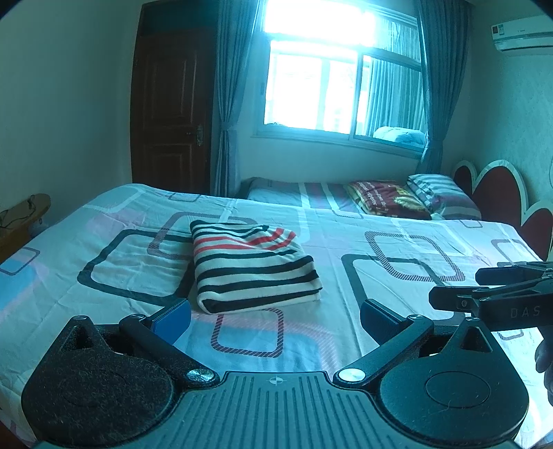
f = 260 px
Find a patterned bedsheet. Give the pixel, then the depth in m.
x=345, y=241, 0.7 metres
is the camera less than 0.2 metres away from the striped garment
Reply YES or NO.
NO
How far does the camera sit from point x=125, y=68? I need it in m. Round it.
about 1.7 metres
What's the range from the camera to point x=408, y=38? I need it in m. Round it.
about 1.7 metres
